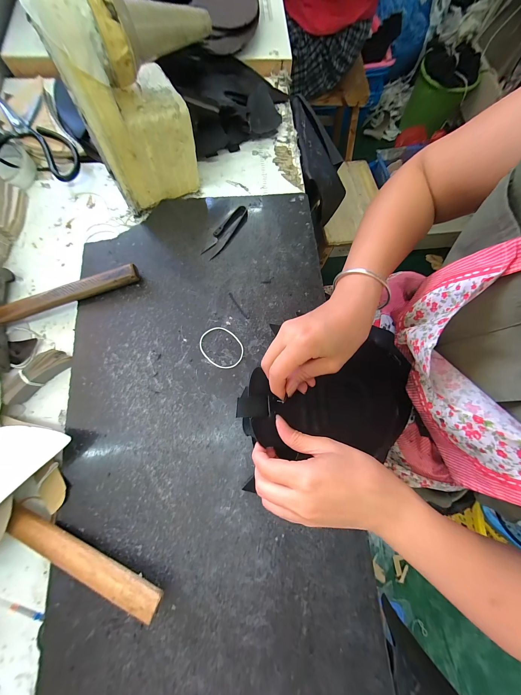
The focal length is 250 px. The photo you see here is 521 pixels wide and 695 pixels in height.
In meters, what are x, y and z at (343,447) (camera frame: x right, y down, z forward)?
(0.075, 0.091, 0.222)

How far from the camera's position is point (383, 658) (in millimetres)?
247

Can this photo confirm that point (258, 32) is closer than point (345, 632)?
No

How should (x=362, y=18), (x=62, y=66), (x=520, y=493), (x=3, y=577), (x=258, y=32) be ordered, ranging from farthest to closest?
(x=362, y=18)
(x=258, y=32)
(x=3, y=577)
(x=62, y=66)
(x=520, y=493)

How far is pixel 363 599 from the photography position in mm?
260

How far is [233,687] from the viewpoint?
0.780 feet

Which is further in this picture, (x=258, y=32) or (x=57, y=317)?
(x=258, y=32)

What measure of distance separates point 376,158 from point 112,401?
1459mm

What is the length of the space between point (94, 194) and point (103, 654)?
58.7 cm

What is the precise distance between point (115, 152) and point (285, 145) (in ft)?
0.971

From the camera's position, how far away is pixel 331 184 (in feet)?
1.641

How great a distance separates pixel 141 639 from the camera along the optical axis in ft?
0.806

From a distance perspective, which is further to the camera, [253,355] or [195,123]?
[195,123]

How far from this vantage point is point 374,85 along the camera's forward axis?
118.9 centimetres

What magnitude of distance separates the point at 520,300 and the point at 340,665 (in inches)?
14.76

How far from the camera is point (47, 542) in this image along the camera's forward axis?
0.250 m

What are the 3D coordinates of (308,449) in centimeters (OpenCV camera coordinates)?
(4.6, 9.6, 23.1)

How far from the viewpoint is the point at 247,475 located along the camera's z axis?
0.289 meters

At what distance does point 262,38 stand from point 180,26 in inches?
15.80

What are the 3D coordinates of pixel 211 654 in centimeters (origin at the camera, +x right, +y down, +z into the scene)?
(-4.9, 30.4, 24.3)

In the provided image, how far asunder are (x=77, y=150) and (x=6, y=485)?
1.614 ft

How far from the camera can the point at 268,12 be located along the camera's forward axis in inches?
20.67

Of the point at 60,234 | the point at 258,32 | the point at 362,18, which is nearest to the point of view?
the point at 60,234
